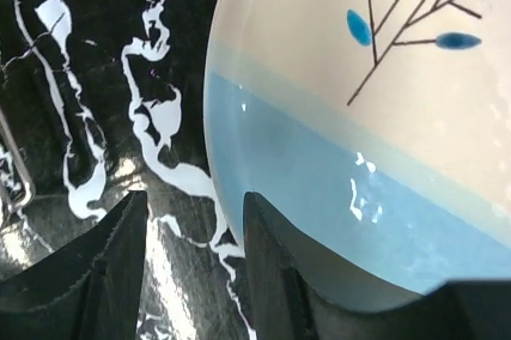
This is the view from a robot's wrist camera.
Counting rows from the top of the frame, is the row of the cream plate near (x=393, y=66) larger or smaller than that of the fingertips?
smaller
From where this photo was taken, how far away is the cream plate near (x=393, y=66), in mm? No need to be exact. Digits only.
155
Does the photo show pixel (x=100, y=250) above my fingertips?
no
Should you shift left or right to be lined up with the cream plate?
right
